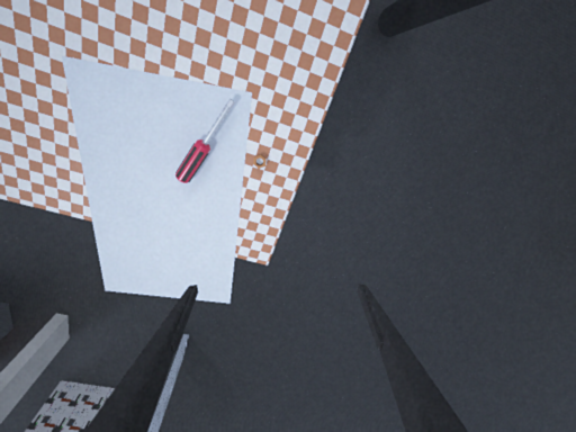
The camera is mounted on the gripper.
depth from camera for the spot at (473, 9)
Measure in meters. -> about 0.903 meters
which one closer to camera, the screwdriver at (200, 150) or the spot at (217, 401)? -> the screwdriver at (200, 150)
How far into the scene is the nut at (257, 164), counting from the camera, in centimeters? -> about 42.0 centimeters
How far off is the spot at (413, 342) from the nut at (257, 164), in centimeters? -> about 181.3 centimeters
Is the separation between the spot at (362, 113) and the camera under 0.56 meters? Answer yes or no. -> no
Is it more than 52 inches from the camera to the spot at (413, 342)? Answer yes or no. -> yes
